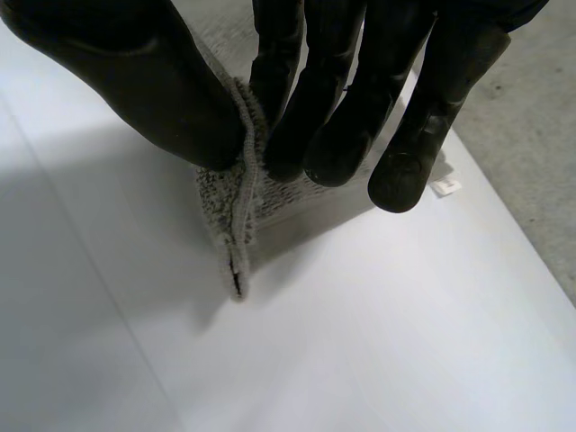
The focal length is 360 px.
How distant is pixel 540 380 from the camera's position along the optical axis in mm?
355

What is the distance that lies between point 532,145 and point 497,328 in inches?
11.10

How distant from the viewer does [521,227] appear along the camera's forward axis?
518 millimetres

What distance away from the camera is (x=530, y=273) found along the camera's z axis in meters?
0.458

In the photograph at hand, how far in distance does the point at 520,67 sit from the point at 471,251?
0.278 meters

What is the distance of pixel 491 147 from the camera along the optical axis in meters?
0.512

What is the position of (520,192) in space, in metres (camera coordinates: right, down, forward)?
(0.339, -0.030, 0.506)

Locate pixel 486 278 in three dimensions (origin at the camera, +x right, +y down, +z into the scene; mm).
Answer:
(212, 69, 370)

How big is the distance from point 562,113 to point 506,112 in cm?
6.2

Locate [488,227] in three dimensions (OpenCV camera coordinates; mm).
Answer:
(251, 18, 435)

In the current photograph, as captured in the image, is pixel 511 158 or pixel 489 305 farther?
pixel 511 158

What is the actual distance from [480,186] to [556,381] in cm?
24.4

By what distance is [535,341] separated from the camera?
0.381m

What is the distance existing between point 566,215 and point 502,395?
30.4 centimetres

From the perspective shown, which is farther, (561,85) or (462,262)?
(561,85)

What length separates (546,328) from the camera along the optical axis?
41.3 cm

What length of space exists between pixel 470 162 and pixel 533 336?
243 mm

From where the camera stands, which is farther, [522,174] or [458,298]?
[522,174]

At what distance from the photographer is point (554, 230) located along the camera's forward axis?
0.494 m

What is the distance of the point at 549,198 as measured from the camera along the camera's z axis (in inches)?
19.20

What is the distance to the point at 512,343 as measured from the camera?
0.350 m
